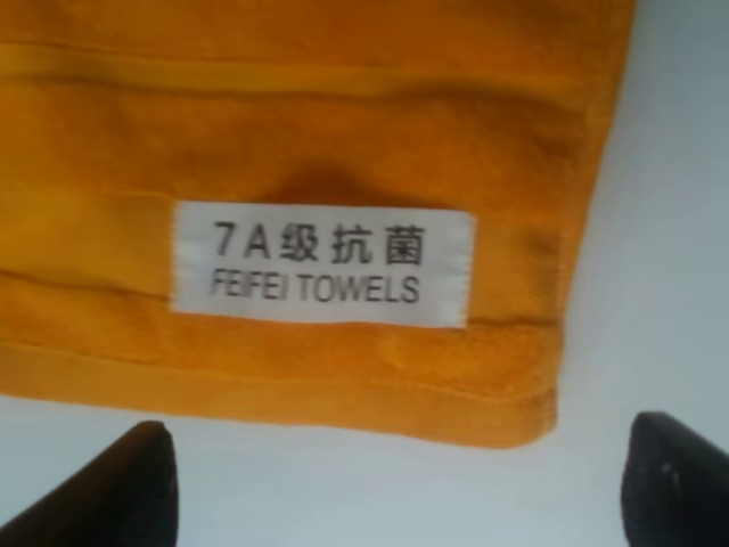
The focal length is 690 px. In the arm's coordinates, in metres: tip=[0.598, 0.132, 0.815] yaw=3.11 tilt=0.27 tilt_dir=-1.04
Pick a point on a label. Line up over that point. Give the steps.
Label: pixel (321, 263)
Going straight down, the gripper lands at: (414, 355)
Error right in the picture ≈ -0.024 m
Error up in the picture ≈ 0.023 m
Picture right, in the arm's axes = (cos(yaw), sin(yaw)) = (cos(3.11), sin(3.11)) = (-1.000, 0.032)
Picture up, in the arm's axes = (-sin(yaw), cos(yaw)) = (-0.032, -1.000)
Move = error right × picture right + error up × picture up = -0.024 × (-1.000, 0.032) + 0.023 × (-0.032, -1.000) = (0.023, -0.024) m
New position = tip + move = (0.598, 0.132) + (0.023, -0.024) = (0.621, 0.108) m
Length of the move = √(0.023² + (-0.024)²) = 0.033 m
Lined up to begin with (within 0.02 m)? 0.033 ≥ 0.02, so no
